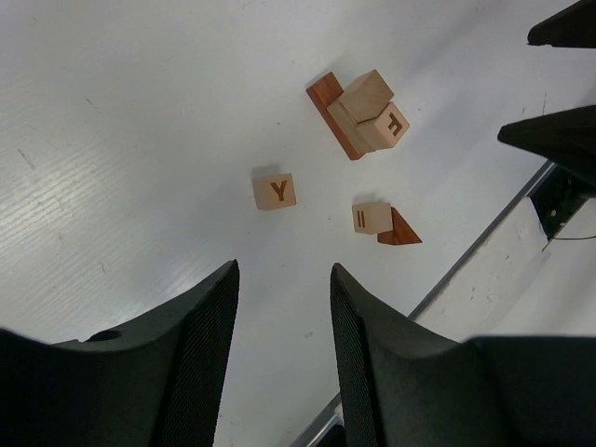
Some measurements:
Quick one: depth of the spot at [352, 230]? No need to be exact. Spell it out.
Sixteen inches
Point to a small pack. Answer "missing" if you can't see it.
missing
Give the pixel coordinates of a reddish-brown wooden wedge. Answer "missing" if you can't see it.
[399, 228]
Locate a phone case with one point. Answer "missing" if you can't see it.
missing
